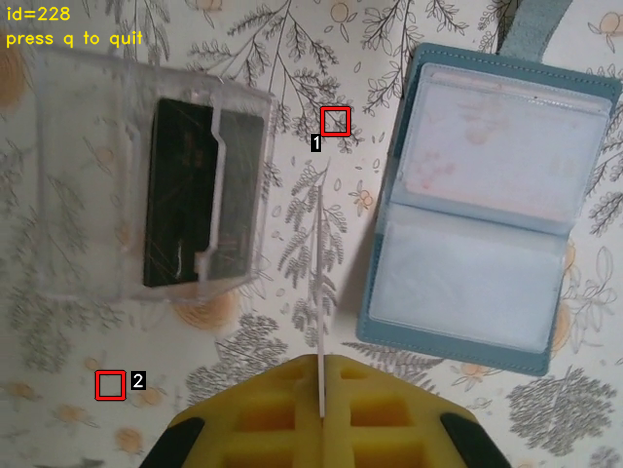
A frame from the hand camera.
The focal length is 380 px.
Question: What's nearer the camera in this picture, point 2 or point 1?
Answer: point 1

